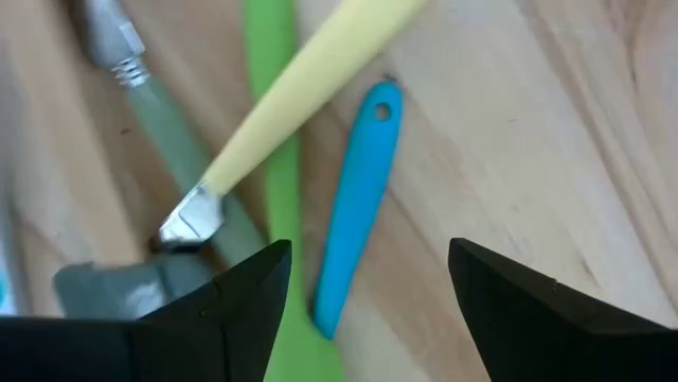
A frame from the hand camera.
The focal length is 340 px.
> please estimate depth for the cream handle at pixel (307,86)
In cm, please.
Roughly 10.0 centimetres
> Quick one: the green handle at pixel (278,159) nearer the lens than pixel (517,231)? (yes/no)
Yes
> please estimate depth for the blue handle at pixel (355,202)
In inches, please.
Roughly 5.2 inches
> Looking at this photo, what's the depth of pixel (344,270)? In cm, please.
Roughly 14.0 centimetres
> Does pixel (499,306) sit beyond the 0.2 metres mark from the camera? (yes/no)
No
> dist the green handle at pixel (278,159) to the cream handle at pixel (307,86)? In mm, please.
Roughly 34 millimetres
